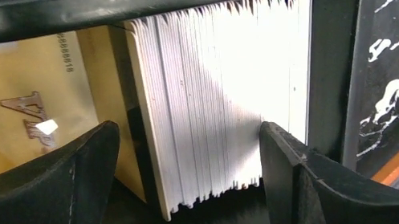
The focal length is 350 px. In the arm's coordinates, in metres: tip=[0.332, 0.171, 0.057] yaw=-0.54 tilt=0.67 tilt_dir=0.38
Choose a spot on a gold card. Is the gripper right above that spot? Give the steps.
Gold card: pixel (18, 108)
Going straight down, the gripper lands at: (186, 128)
Offset right in the picture ~ -0.064 m
Offset up in the picture ~ 0.008 m
Picture right, in the arm's axes = (cos(yaw), sin(yaw)) = (cos(-0.54), sin(-0.54)) = (0.858, -0.514)
Picture up, in the arm's axes = (-sin(yaw), cos(yaw)) = (0.514, 0.858)
Move = offset right * picture right + offset up * picture up = -0.064 * (0.858, -0.514) + 0.008 * (0.514, 0.858) = (-0.051, 0.040) m
Goal = tip + move = (0.332, 0.171) + (-0.051, 0.040) = (0.281, 0.211) m
Length of the move = sqrt((-0.051)**2 + 0.040**2) = 0.065 m
Lined up (within 0.02 m)? 0.065 >= 0.02, so no
